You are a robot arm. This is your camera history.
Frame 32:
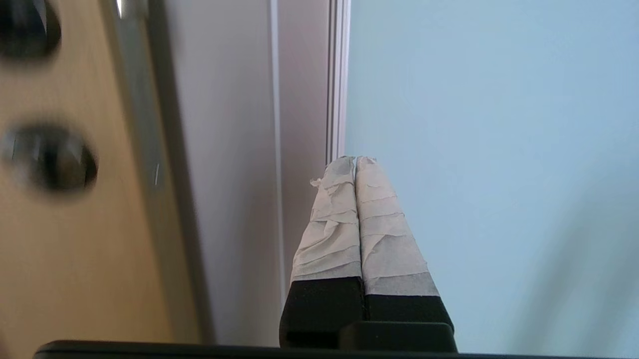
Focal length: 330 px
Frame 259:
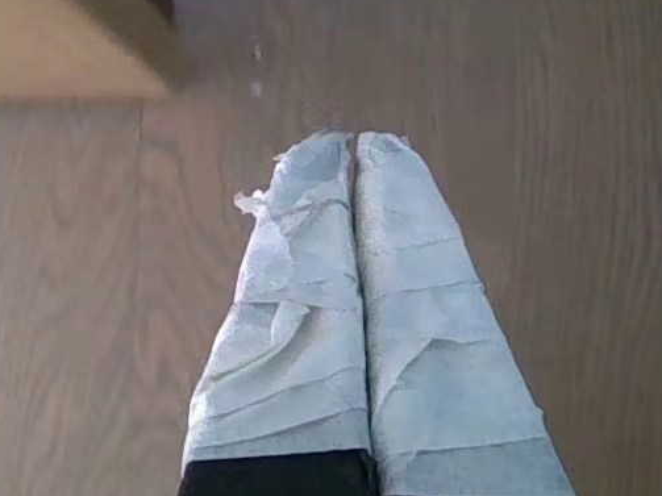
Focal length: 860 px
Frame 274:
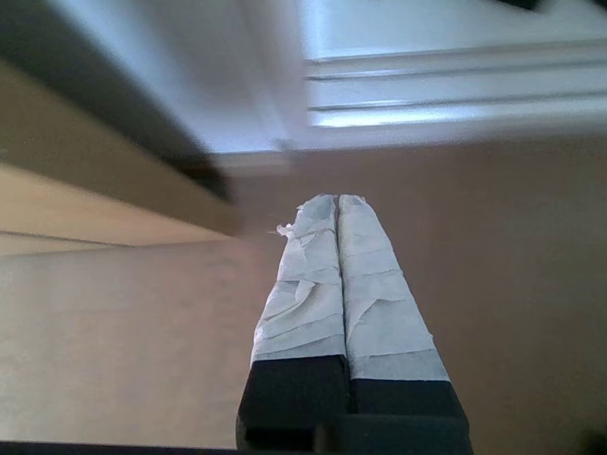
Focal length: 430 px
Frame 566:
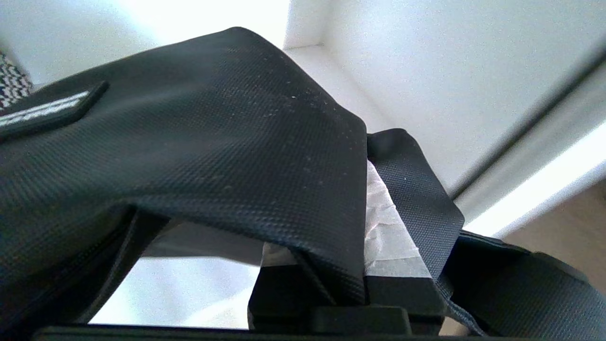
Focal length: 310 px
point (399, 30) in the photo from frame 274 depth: 57.8 centimeters
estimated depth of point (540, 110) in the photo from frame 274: 56.5 centimeters
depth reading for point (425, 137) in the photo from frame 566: 61.3 centimeters
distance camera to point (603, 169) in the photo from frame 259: 60.8 centimeters
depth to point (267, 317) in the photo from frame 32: 41.7 centimeters
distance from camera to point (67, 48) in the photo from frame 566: 48.4 centimeters
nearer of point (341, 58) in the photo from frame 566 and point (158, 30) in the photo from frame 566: point (158, 30) in the photo from frame 566
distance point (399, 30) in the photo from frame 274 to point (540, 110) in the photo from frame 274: 21.0 centimeters
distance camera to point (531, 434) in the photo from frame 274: 58.8 centimeters
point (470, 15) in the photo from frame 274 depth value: 57.3 centimeters
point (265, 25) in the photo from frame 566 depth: 67.2 centimeters
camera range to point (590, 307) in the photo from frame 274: 60.1 centimeters
